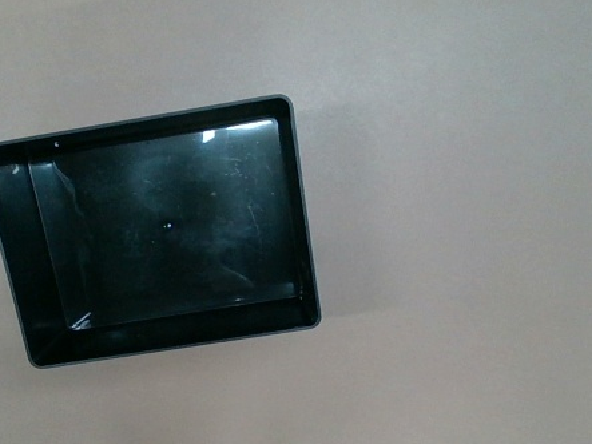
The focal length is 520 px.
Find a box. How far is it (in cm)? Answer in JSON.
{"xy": [6, 219], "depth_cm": 55.4}
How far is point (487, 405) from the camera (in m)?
0.678
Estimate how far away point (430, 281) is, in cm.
64.4
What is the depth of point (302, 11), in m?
0.579
